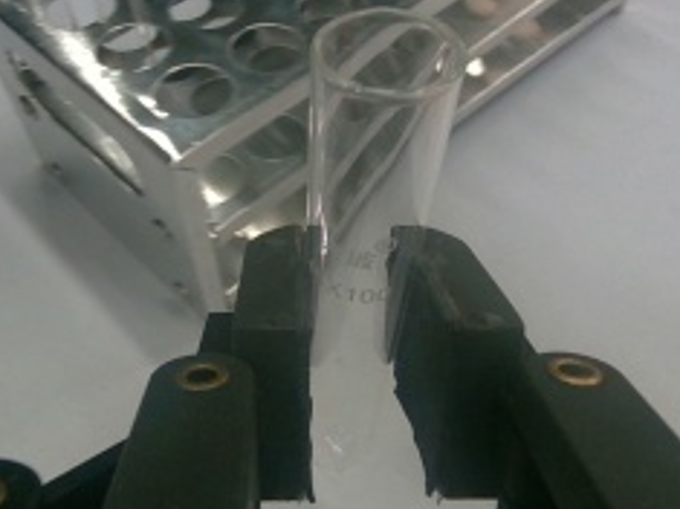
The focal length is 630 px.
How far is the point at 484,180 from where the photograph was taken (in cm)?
23.5

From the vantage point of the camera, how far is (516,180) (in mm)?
235

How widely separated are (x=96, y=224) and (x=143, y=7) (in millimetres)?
81

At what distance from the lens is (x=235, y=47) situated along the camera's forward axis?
15.7 cm

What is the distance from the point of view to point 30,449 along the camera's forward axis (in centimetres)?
16.8

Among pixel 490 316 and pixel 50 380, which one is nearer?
pixel 490 316

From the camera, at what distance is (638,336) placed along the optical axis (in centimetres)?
19.8

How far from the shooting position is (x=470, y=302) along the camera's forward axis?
0.081 meters

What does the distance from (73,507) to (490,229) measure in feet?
0.593

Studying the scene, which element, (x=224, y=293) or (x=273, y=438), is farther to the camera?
(x=224, y=293)

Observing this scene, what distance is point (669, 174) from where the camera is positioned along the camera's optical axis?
0.788 feet

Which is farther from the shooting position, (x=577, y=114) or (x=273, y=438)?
(x=577, y=114)

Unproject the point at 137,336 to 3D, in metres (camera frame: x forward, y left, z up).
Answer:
(0.190, 0.062, -0.025)

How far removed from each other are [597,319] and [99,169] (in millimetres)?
158

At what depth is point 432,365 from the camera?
82 mm

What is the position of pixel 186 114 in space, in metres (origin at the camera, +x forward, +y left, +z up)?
(0.143, 0.035, 0.032)
